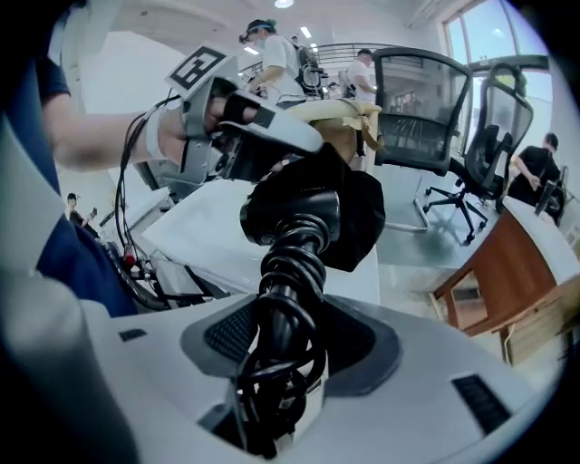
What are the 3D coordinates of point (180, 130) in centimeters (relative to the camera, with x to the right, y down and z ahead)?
(-11.9, -10.6, 10.5)

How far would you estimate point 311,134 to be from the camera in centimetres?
12.3

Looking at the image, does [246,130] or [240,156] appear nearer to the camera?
[246,130]

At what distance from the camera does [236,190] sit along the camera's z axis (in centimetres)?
50.1

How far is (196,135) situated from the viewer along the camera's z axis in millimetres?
109

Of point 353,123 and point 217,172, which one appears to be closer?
point 217,172

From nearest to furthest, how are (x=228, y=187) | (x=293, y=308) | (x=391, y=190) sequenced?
(x=293, y=308) → (x=228, y=187) → (x=391, y=190)

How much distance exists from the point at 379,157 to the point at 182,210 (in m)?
0.996

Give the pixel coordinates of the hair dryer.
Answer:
(361, 222)

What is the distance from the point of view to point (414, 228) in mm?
733

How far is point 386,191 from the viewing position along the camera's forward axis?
3.664 feet

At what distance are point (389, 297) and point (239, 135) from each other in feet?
3.533

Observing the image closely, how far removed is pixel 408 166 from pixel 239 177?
88.3cm

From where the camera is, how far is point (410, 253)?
0.638 meters

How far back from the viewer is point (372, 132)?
0.344 metres

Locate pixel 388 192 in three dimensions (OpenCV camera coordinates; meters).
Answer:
(0.919, -0.332, 1.100)

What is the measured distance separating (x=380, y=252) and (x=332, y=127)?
68.7 centimetres

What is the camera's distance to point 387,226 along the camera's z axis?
809 mm
